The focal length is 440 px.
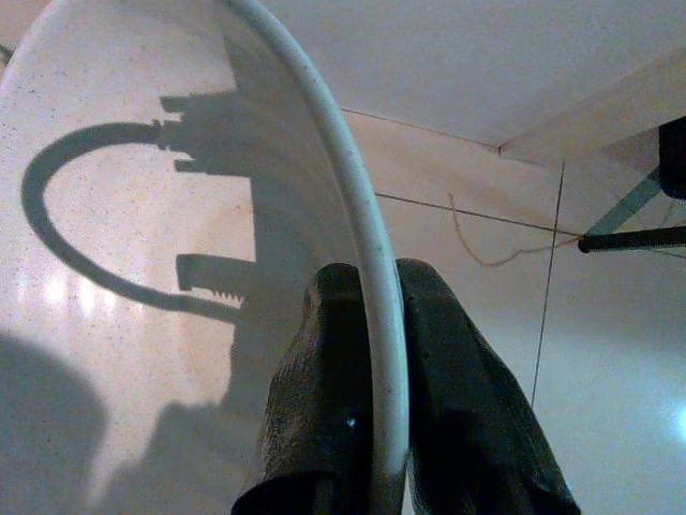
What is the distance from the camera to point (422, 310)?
0.068 metres

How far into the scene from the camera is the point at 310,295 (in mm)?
81

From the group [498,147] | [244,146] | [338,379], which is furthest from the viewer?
[498,147]

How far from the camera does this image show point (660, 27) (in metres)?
0.436

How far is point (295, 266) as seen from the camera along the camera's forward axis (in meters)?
0.125

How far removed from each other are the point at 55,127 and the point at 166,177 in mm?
34

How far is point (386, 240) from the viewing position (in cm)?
6.4

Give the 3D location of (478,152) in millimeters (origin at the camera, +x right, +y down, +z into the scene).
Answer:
(229, -165, 729)

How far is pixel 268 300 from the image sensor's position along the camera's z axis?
131 mm

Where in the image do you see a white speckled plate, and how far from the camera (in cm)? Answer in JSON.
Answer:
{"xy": [128, 216], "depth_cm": 13.9}

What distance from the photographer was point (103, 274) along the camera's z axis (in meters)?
0.143

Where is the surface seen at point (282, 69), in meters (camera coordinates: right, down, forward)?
(-0.010, -0.030, 0.072)

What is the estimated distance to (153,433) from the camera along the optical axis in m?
0.137

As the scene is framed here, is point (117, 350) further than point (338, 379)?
Yes

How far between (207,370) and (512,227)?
2.289 ft

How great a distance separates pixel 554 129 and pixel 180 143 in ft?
2.447

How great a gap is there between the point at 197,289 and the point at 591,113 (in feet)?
2.279

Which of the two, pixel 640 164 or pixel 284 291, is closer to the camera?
pixel 284 291
